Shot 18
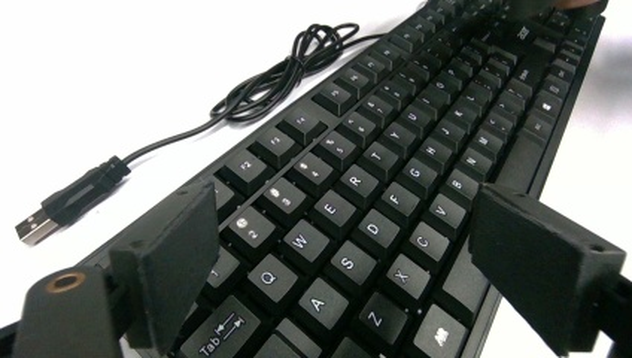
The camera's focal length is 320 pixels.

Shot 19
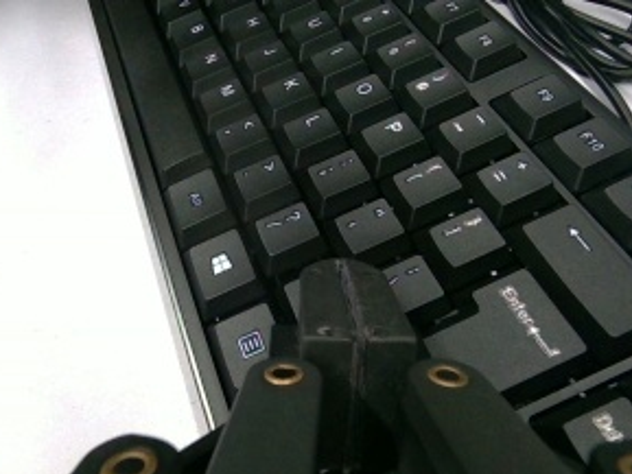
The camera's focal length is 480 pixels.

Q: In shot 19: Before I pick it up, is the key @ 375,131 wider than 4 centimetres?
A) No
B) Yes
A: A
